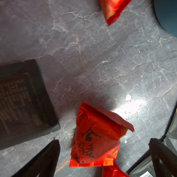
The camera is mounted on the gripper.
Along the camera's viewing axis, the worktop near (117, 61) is 12.0 centimeters out.
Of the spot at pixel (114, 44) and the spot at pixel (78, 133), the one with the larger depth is the spot at pixel (114, 44).
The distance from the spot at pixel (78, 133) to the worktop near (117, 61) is 8.7 centimeters.
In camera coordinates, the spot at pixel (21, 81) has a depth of 11.5 centimeters.
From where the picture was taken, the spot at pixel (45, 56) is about 11.4 centimeters away.
